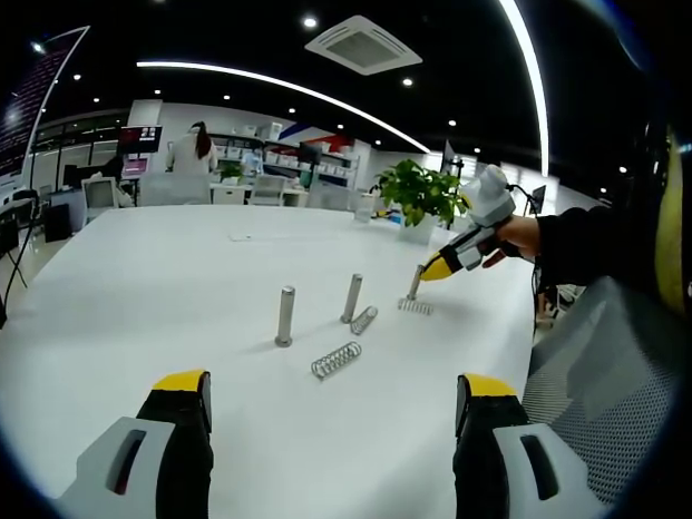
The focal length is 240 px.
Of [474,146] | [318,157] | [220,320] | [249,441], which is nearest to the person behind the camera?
[249,441]

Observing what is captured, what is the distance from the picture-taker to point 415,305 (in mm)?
348

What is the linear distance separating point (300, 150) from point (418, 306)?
4378mm

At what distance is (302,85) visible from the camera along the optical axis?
10.487 ft

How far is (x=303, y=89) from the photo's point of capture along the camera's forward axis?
327.7cm

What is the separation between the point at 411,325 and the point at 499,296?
13.61 inches

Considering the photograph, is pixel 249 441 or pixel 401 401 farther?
pixel 401 401

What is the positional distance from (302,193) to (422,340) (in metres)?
3.337

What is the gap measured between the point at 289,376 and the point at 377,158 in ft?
24.427

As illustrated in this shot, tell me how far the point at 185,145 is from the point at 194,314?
236.1 cm

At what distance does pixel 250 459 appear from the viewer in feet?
0.307

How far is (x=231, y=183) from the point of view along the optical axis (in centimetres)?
313.4

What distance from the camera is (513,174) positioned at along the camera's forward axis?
4.335 meters

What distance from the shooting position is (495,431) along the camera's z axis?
52 mm

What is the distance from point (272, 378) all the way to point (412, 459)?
125 mm

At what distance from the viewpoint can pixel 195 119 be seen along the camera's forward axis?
3976mm

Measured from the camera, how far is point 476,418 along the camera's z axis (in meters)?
0.064

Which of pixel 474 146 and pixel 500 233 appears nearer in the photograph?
pixel 500 233

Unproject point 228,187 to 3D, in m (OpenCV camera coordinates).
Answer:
(-1.425, -0.896, 2.550)

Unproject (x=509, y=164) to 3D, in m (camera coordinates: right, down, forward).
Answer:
(4.013, -2.358, 4.398)

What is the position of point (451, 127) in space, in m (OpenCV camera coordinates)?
(2.361, -2.939, 4.261)

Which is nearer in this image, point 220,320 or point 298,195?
point 220,320

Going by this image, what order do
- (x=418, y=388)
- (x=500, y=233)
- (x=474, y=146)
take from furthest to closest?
1. (x=474, y=146)
2. (x=500, y=233)
3. (x=418, y=388)
